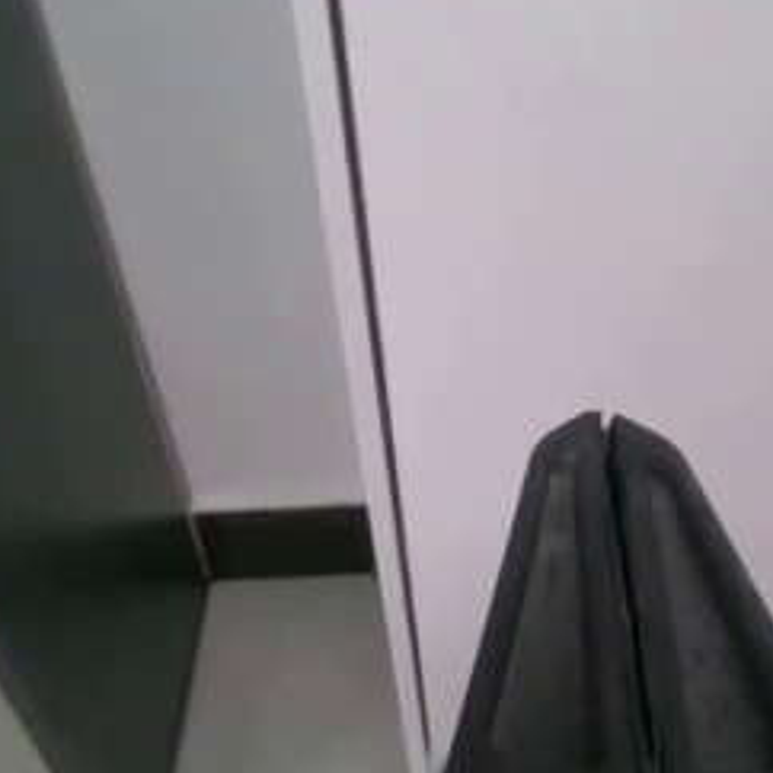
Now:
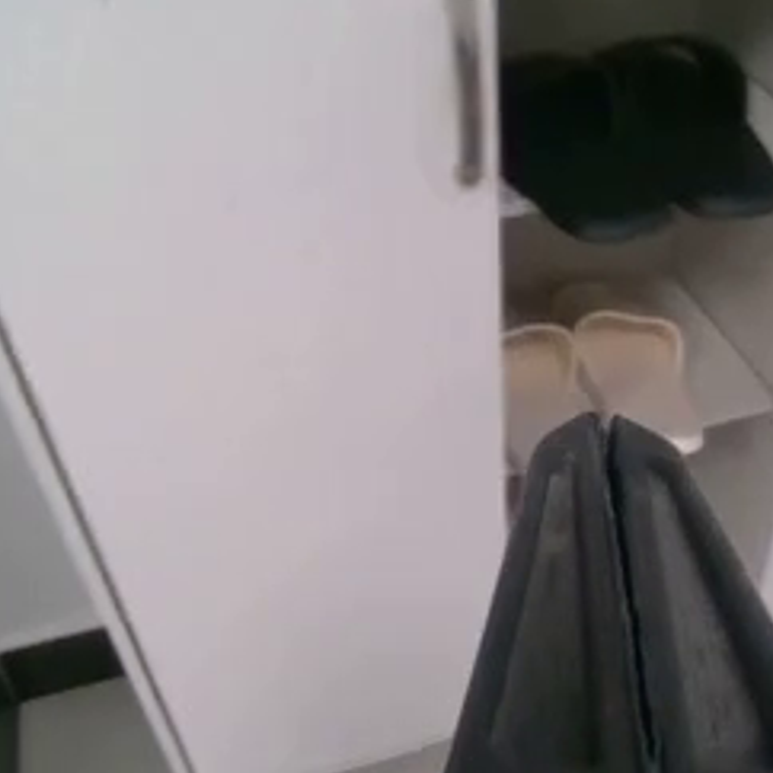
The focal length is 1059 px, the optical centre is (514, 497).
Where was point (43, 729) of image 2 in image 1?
[235, 620]
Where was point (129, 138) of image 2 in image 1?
out of view
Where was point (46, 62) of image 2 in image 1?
out of view
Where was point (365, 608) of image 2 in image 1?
[744, 507]
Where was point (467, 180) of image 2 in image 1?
out of view
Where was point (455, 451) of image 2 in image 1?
out of view
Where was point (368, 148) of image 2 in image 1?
out of view
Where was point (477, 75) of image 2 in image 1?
out of view
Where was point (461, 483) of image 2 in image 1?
out of view
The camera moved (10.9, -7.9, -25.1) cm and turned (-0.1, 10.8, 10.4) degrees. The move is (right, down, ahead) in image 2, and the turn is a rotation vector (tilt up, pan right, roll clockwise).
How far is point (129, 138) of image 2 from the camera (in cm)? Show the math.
In image 1: out of view, so can't triangulate
Depth ≈ 43.7 cm
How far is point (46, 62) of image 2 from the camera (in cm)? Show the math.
In image 1: out of view, so can't triangulate
Depth ≈ 40.6 cm
